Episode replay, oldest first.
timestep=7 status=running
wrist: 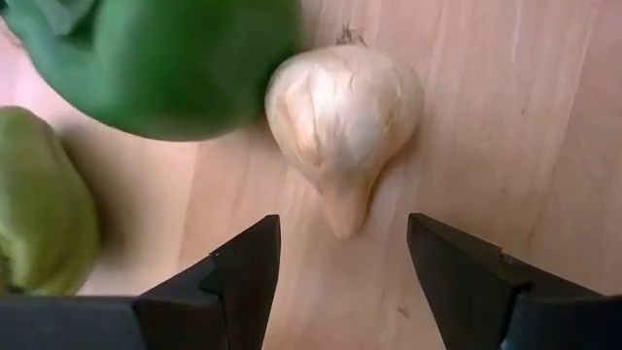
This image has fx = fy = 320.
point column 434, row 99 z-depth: 114 mm
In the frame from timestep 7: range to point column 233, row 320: 67 mm
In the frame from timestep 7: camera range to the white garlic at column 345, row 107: 93 mm
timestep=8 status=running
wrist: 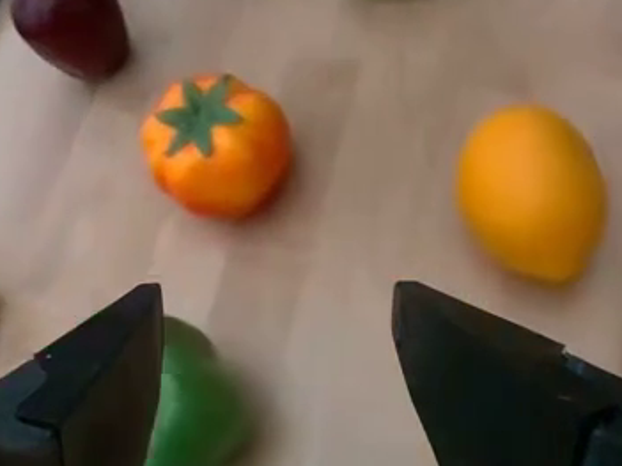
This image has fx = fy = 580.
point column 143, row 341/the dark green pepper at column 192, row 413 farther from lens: The dark green pepper at column 192, row 413
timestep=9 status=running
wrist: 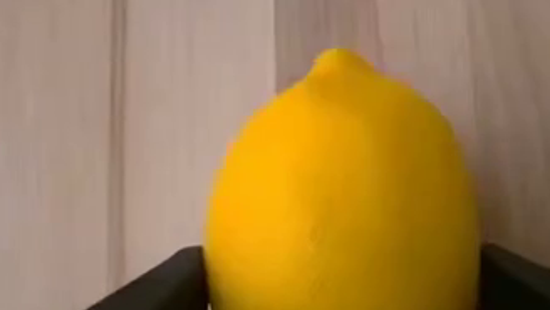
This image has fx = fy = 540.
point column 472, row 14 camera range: 125 mm
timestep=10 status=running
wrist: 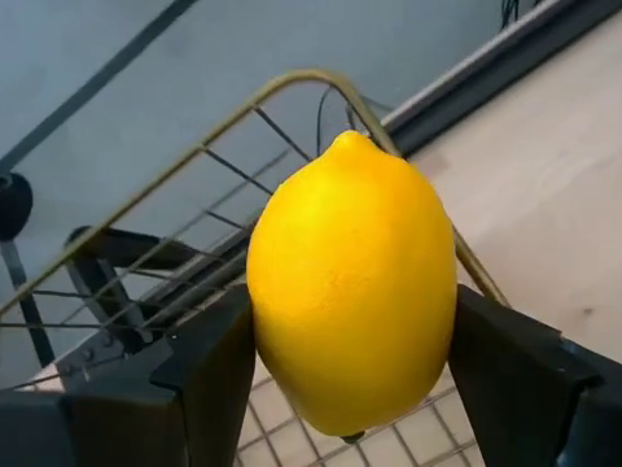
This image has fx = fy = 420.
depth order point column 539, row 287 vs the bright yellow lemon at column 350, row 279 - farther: Point column 539, row 287
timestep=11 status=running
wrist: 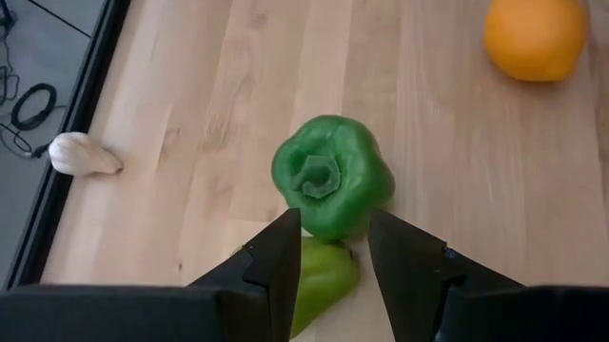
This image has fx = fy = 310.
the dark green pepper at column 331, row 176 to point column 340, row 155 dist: 14 mm
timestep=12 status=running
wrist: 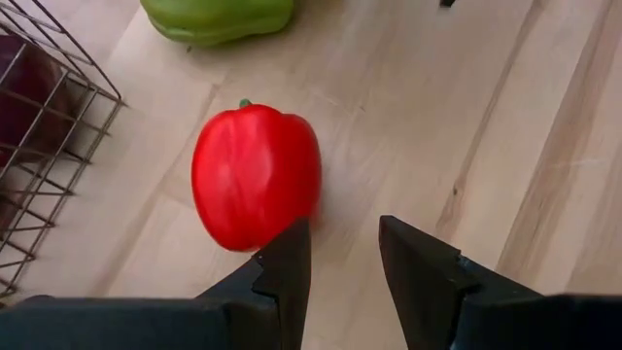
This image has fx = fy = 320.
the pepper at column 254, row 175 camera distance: 157 mm
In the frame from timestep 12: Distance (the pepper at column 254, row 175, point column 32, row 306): 123 mm
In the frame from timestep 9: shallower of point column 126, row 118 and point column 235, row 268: Point column 235, row 268
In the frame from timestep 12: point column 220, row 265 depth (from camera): 221 mm
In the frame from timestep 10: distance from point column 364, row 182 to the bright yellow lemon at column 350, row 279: 20 mm
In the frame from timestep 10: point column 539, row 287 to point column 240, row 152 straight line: 1056 mm
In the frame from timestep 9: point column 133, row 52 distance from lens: 149 mm
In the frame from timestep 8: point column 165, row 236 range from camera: 333 mm
